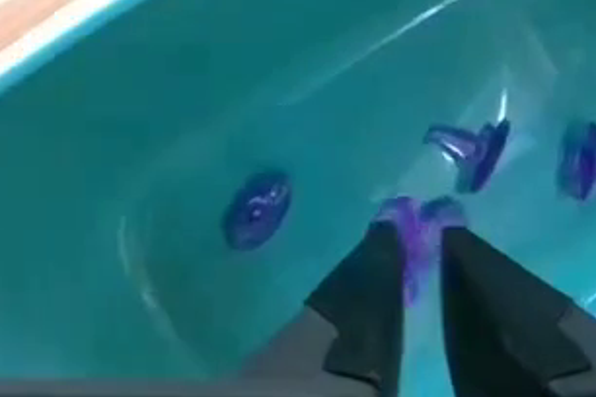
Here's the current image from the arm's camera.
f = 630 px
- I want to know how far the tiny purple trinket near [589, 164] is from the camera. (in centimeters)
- Somewhere near 19.4 cm.
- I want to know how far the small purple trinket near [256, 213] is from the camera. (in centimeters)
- Somewhere near 17.6 cm.
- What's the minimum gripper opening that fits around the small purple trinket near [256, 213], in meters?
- 0.014 m, roughly.
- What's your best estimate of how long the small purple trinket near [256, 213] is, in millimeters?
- Best guess, 24 mm.
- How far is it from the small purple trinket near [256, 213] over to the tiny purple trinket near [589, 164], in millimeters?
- Somewhere around 102 mm.
